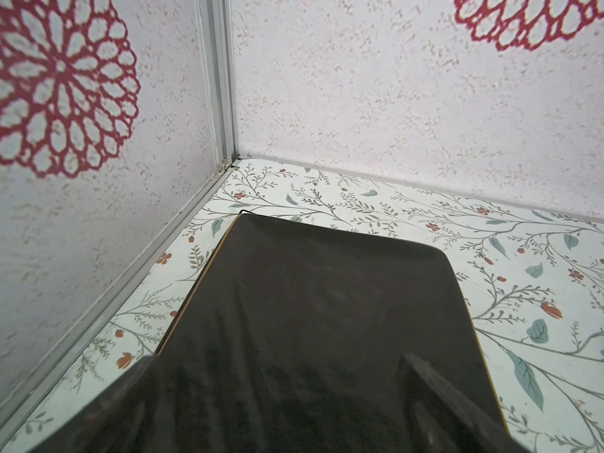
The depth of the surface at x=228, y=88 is 41.4 centimetres.
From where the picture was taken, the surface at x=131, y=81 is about 26.1 centimetres away.
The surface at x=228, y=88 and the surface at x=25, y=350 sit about 40.3 centimetres from each other.
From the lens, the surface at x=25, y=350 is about 20.5 centimetres away.
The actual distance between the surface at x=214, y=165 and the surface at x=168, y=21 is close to 21.5 centimetres.
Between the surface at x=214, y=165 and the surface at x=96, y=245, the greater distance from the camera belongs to the surface at x=214, y=165.
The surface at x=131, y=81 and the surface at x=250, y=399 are 31.1 centimetres apart.
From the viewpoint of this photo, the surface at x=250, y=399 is 14.5 centimetres away.
